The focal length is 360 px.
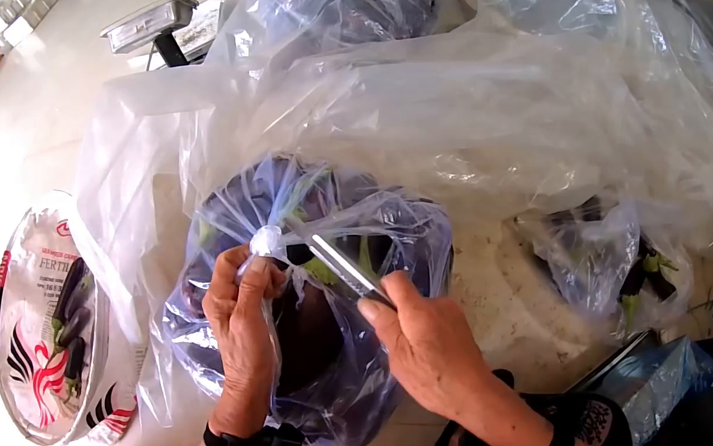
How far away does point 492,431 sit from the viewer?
0.665 feet

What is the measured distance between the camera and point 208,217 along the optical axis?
472 mm

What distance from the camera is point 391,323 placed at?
0.856 feet

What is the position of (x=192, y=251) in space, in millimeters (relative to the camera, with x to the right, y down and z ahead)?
(-238, 33, 485)

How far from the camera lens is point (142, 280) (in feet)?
1.80

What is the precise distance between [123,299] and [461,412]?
0.39 metres

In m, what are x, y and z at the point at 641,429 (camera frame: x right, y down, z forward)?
(0.400, 0.267, 0.321)

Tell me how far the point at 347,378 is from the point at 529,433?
0.676 feet

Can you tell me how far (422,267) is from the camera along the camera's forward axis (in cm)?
32.1

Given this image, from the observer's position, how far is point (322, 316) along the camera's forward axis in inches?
13.19

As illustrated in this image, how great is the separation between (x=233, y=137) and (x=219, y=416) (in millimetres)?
443

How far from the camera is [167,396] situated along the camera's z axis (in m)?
0.56

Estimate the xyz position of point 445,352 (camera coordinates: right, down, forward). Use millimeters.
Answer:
(60, 86, 226)

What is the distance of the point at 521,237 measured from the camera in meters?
0.76

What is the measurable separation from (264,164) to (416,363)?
0.32 metres

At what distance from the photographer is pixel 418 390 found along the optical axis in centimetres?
22.8
